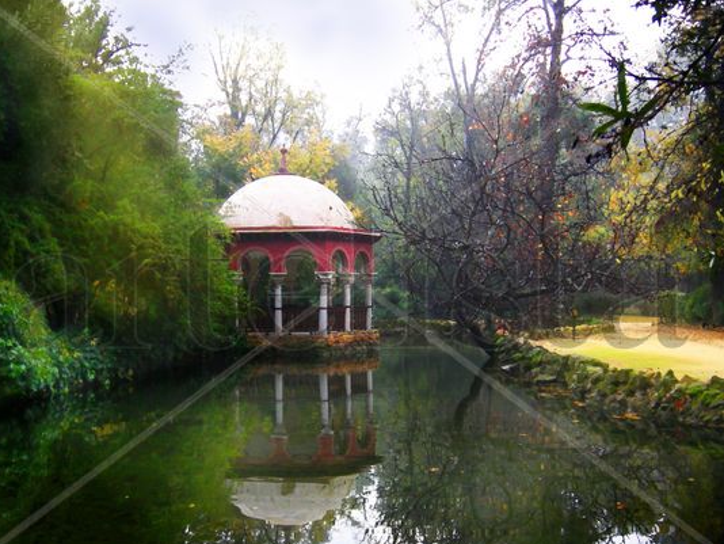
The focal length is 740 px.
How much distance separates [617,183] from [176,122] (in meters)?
14.2

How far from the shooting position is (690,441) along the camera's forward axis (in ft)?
27.2

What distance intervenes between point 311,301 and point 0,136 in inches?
586

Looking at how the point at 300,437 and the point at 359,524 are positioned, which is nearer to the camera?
the point at 359,524

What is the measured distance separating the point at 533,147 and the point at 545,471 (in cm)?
1411

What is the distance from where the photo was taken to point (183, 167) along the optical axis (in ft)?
52.2

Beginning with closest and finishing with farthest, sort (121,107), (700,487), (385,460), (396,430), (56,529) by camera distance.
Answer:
(56,529) → (700,487) → (385,460) → (396,430) → (121,107)

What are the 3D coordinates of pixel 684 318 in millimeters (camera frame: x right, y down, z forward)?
(8040, 1152, 18682)

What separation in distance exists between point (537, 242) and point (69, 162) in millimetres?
9321

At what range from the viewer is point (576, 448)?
8.00 meters

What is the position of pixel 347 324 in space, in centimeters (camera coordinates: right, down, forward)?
(-38, 139, 1947)

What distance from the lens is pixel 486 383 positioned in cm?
1310

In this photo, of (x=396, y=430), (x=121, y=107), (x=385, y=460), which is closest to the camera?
(x=385, y=460)

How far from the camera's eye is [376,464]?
746cm

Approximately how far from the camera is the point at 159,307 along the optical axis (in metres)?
14.7

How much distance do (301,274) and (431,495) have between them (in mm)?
18539

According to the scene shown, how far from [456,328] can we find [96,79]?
14354mm

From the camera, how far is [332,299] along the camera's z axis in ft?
84.2

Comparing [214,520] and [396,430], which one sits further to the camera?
[396,430]

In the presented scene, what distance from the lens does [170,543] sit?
5010mm

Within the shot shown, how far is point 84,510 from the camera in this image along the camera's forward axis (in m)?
5.66

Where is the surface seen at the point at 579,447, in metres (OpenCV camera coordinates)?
(2.36, 1.90, 8.08)
